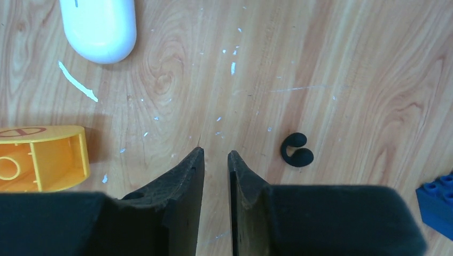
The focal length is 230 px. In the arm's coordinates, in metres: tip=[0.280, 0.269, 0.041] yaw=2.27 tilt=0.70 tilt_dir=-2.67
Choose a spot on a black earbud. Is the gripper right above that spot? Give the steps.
Black earbud: at (301, 158)
Where the gripper would land: (210, 143)
Offset right in the picture ≈ 0.068 m
Offset up in the picture ≈ -0.012 m
Picture right, in the arm's axes = (cos(yaw), sin(yaw)) = (cos(2.27), sin(2.27)) = (-0.644, 0.765)
Picture up, in the arm's axes = (-sin(yaw), cos(yaw)) = (-0.765, -0.644)
Move = offset right × picture right + offset up × picture up = 0.068 × (-0.644, 0.765) + (-0.012) × (-0.765, -0.644) = (-0.035, 0.060) m
Target = tip + move = (0.280, 0.269) + (-0.035, 0.060) = (0.245, 0.329) m
Distance to move = √((-0.035)² + 0.060²) = 0.069 m
Lined up (within 0.02 m)? 0.069 ≥ 0.02, so no
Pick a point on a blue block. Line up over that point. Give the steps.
Blue block: at (435, 193)
Where the gripper would land: (210, 143)
Offset right in the picture ≈ 0.190 m
Offset up in the picture ≈ -0.049 m
Picture right, in the arm's axes = (cos(yaw), sin(yaw)) = (cos(2.27), sin(2.27)) = (-0.644, 0.765)
Picture up, in the arm's axes = (-sin(yaw), cos(yaw)) = (-0.765, -0.644)
Move = offset right × picture right + offset up × picture up = 0.190 × (-0.644, 0.765) + (-0.049) × (-0.765, -0.644) = (-0.085, 0.177) m
Target = tip + move = (0.280, 0.269) + (-0.085, 0.177) = (0.195, 0.446) m
Distance to move = √((-0.085)² + 0.177²) = 0.196 m
Lined up already (within 0.02 m)? 0.196 ≥ 0.02, so no
